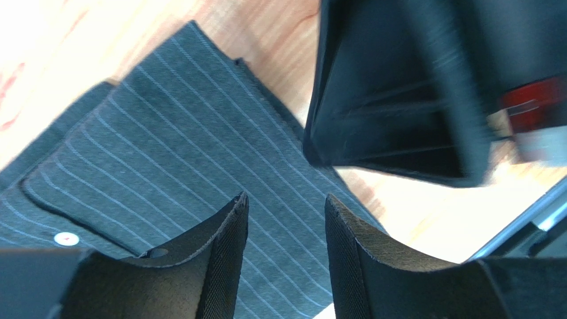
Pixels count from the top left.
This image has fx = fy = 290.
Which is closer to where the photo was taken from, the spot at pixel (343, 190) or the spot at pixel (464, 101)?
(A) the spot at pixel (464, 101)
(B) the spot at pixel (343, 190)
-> (A)
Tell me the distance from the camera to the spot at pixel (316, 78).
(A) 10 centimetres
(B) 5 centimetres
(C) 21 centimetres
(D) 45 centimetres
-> (A)
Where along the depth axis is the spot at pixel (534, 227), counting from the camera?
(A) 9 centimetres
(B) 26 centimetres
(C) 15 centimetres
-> (B)
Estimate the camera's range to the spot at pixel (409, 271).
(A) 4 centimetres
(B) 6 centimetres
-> (A)
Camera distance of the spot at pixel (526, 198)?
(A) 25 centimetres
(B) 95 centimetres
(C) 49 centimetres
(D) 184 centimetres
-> (A)
